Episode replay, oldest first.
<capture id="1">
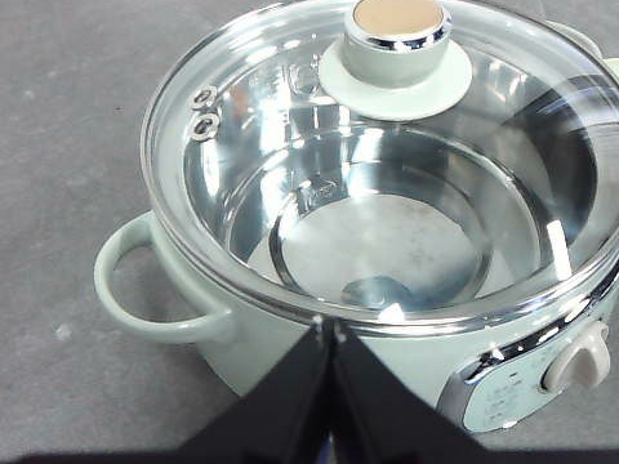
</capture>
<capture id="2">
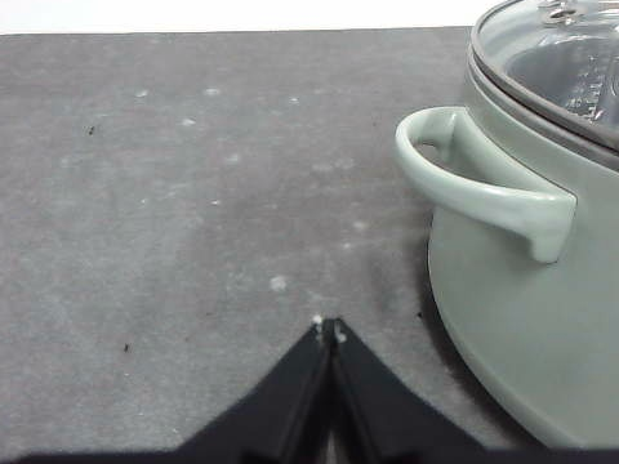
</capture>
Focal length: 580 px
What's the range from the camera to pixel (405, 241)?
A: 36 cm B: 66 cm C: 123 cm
A
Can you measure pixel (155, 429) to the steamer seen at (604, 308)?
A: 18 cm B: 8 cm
A
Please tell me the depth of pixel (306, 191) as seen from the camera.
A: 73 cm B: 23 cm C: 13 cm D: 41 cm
D
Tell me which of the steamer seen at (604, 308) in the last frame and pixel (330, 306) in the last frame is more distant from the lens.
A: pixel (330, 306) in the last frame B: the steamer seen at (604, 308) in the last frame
A
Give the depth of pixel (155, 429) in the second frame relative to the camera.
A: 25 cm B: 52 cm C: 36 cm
A
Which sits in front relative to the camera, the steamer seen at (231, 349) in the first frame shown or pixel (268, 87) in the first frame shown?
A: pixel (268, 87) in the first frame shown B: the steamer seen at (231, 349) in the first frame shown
B
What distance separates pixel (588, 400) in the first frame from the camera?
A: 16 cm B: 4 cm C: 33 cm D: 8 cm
C
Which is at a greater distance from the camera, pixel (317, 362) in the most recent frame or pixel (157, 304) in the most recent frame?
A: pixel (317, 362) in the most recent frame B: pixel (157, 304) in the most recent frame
B
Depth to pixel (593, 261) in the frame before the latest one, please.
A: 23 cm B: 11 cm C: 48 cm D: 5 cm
A
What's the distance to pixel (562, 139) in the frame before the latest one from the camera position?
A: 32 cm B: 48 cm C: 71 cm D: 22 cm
A
